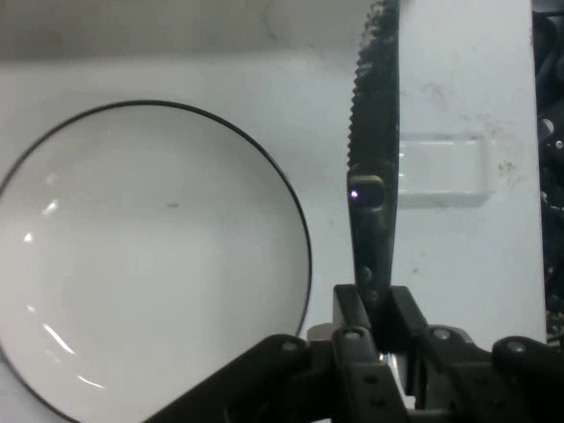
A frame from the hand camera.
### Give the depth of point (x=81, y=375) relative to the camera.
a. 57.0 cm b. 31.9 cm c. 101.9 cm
b

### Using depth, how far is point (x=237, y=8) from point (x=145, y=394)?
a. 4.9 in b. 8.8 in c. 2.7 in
b

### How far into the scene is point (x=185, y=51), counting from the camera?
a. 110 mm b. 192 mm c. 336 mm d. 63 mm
c

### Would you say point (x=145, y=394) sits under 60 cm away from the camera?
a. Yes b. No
a

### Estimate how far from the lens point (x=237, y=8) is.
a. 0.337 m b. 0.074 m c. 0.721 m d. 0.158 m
a

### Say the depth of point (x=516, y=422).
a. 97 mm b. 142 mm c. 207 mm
a

